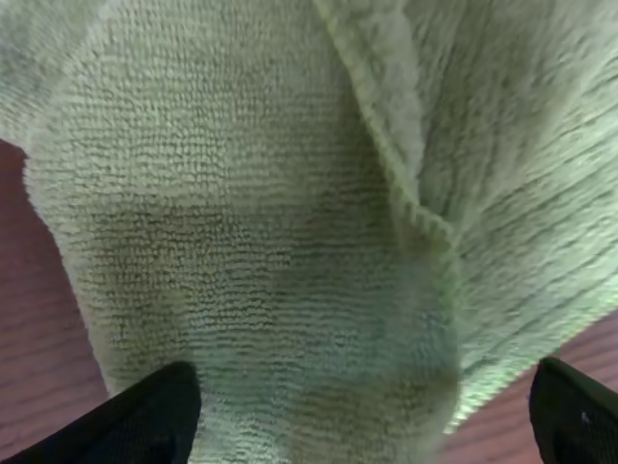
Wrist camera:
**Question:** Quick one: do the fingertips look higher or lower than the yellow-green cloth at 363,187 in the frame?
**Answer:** lower

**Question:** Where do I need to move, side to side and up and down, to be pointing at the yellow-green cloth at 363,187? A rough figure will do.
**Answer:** right 0.00 m and up 0.04 m

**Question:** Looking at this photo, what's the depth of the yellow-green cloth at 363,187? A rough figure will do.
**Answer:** 0.10 m

